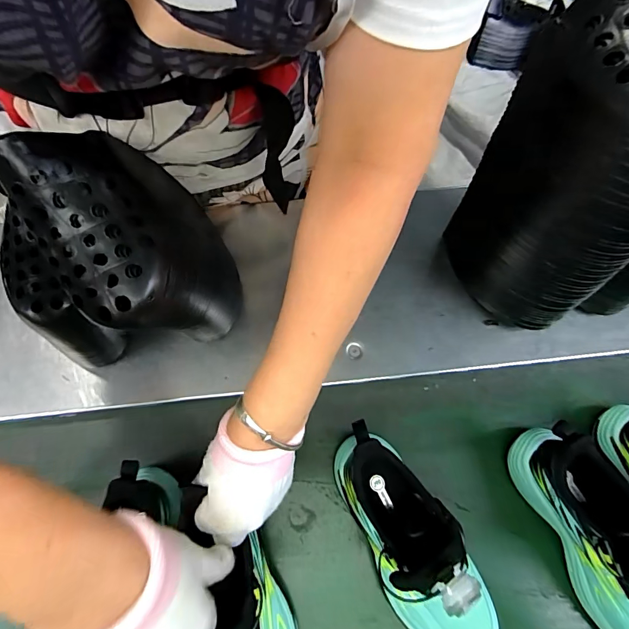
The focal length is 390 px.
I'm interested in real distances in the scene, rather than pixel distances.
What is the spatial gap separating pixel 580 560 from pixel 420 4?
0.445m

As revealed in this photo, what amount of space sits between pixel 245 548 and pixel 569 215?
37.0cm

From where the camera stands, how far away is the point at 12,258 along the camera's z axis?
0.987 ft

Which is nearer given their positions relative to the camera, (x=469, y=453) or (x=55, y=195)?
(x=55, y=195)

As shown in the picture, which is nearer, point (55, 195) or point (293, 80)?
point (55, 195)

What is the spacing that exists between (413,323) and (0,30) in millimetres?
402

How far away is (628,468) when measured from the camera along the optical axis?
15.24 inches

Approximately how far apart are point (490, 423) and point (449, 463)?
0.065 m

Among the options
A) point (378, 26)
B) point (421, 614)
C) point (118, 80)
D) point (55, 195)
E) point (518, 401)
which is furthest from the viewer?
point (518, 401)

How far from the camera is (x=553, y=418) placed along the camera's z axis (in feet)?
1.427

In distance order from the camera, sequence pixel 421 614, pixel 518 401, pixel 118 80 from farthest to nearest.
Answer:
pixel 518 401, pixel 421 614, pixel 118 80

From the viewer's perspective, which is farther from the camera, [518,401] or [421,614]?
[518,401]

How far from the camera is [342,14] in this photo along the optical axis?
0.555 ft

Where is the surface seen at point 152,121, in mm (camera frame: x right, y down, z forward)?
(-115, -138, 272)

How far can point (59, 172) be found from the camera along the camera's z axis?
229 mm

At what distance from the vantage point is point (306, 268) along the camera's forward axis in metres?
0.256

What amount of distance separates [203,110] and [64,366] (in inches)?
12.03

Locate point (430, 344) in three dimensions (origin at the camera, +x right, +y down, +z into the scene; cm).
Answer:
(12.8, 3.2, 43.9)

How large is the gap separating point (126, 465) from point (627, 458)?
0.459 m

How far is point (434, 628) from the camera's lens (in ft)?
1.106

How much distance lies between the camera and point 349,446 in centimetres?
38.1

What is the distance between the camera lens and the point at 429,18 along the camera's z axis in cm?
17.1

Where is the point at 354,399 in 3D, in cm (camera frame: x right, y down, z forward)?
(4.4, 9.3, 44.5)
